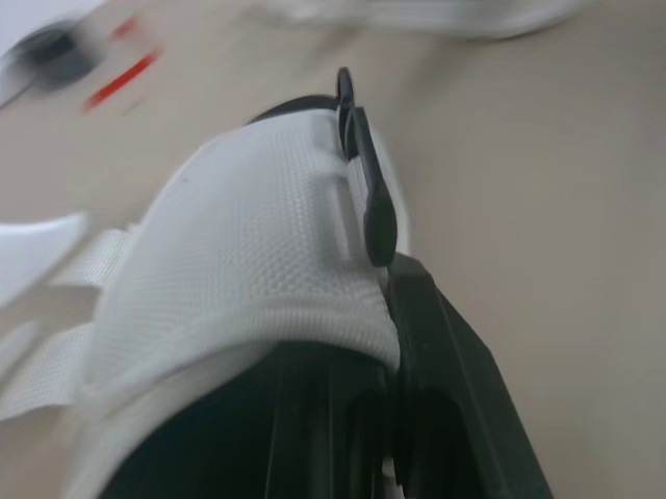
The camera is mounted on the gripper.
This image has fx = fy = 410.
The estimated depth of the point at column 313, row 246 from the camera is 3 in.
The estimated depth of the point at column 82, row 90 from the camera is 13 in.
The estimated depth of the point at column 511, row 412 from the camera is 2 in.
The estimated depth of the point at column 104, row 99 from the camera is 13 in.
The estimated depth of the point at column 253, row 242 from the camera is 3 in.
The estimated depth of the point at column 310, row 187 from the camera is 3 in.
